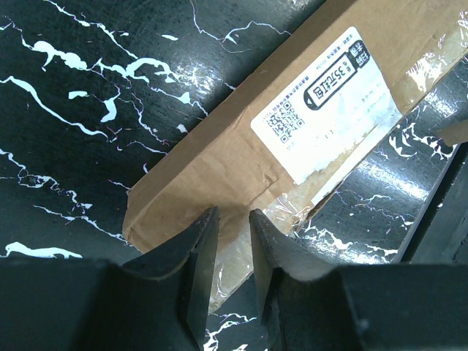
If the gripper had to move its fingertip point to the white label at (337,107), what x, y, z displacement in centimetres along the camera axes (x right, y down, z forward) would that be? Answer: (5.7, -5.7, 0.4)
